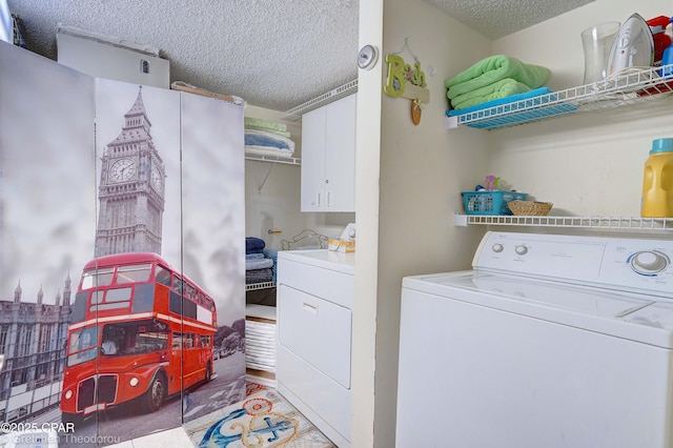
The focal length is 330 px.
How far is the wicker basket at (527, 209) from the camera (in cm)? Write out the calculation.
Edge pixels: (507, 205), (552, 207)
Actual span parallel to the image plane ≈ 19.3 cm
Apparent span = sqrt((552 - 507)^2 + (207 - 205)^2) = 45 px
Distance from the camera = focal length * actual span / apparent span = 330 * 19.3 / 45 = 141.5 cm
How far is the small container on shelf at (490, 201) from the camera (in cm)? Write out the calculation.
Edge pixels: (461, 197), (527, 197)
Actual span parallel to the image plane ≈ 30.8 cm
Apparent span = 527 - 461 = 66 px
Distance from the camera = focal length * actual span / apparent span = 330 * 30.8 / 66 = 154.0 cm
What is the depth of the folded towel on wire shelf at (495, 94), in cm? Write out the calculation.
Edge pixels: (451, 106), (527, 85)
Actual span parallel to the image plane ≈ 33.4 cm
Apparent span = sqrt((527 - 451)^2 + (106 - 85)^2) = 79 px
Distance from the camera = focal length * actual span / apparent span = 330 * 33.4 / 79 = 139.5 cm
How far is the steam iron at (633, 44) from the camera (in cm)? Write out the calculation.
Edge pixels: (632, 13), (632, 68)
Actual span parallel to the image plane ≈ 17.9 cm
Apparent span = 68 - 13 = 55 px
Distance from the camera = focal length * actual span / apparent span = 330 * 17.9 / 55 = 107.4 cm
